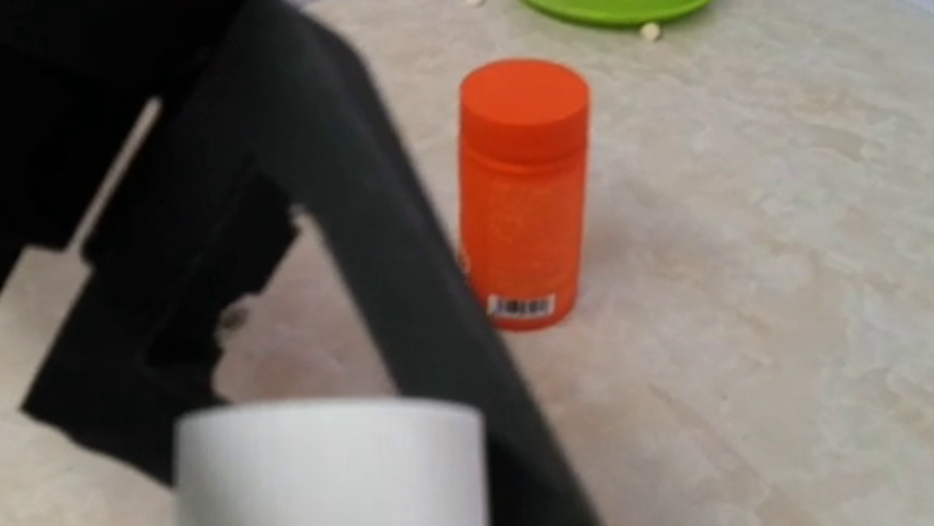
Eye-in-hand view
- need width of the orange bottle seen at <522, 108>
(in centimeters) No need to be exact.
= 5
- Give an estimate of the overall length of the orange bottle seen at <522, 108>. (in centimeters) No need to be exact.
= 11
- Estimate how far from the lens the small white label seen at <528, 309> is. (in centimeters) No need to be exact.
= 42
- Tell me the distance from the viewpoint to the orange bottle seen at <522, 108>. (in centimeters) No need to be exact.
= 37
